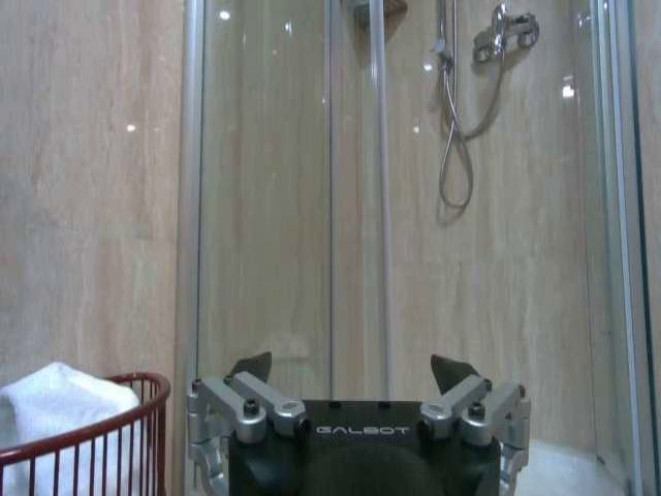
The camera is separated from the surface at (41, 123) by 0.55 m.
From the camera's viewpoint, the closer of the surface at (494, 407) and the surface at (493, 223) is the surface at (494, 407).
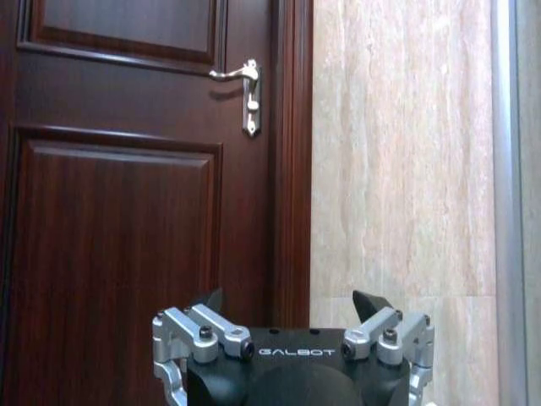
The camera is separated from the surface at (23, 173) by 0.57 m.
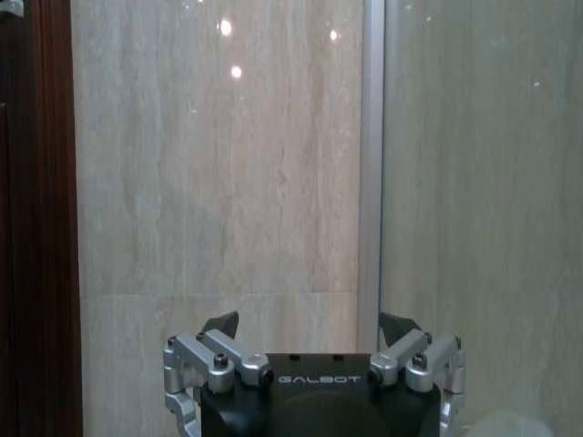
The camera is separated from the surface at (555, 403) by 0.56 m.
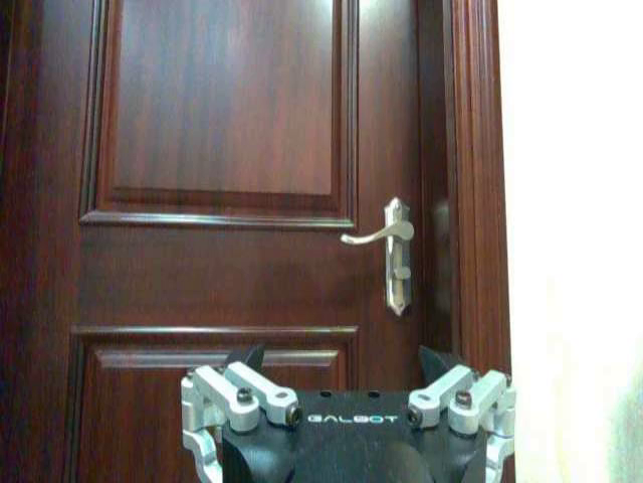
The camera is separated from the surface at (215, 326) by 0.51 m.
